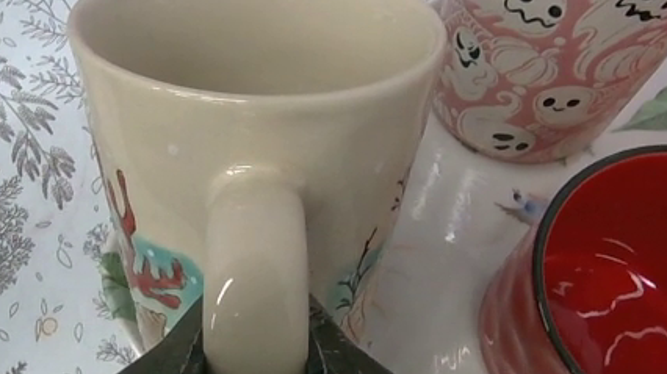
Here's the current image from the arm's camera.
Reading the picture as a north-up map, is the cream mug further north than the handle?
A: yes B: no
A
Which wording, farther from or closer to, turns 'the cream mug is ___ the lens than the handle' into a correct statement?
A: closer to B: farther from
B
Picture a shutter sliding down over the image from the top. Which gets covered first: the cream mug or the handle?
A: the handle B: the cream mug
B
